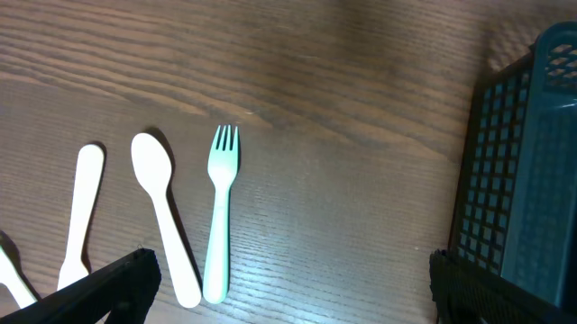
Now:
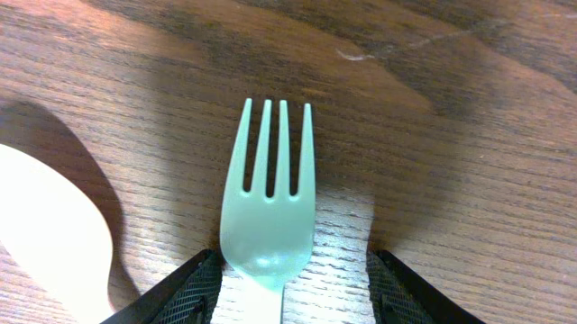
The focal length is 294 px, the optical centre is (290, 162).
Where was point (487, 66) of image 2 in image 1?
[286, 115]
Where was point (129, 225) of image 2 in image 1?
[176, 169]
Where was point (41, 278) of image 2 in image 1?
[144, 184]
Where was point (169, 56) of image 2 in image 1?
[198, 113]
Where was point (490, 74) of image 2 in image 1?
[288, 117]
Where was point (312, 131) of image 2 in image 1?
[238, 134]
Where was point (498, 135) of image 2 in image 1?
[295, 134]
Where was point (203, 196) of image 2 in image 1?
[203, 157]
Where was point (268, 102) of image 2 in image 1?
[225, 125]
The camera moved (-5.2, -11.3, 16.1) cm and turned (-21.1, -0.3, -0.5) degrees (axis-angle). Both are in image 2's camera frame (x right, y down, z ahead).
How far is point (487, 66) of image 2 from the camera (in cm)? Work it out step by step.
Match in image 1: (286, 115)
Lens distortion: small
Corrected for the turn = (286, 115) rotated by (21.1, 0.3, 0.5) degrees = (288, -9)
Disparity in x = 288 - 487 = -199 px
Pixels from centre = 288 - 290 = -2 px
Depth = (focal length × move right - pixels from centre × move ahead) / disparity = (294 × (-5.2) - (-2) × 16.1) / (-199) = (-1528.8 - (-32.2)) / (-199) = -1496.6 / (-199) = 7.5 cm
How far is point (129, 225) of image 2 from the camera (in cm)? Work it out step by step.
Match in image 1: (176, 169)
Lens distortion: small
Corrected for the turn = (176, 169) rotated by (21.1, 0.3, 0.5) degrees = (171, 56)
Disparity in y = 56 - 225 = -169 px
Pixels from centre = 56 - 162 = -106 px
Depth = (focal length × move down - pixels from centre × move ahead) / disparity = (294 × (-11.3) - (-106) × 16.1) / (-169) = (-3322.2 - (-1706.6)) / (-169) = -1615.6 / (-169) = 9.6 cm
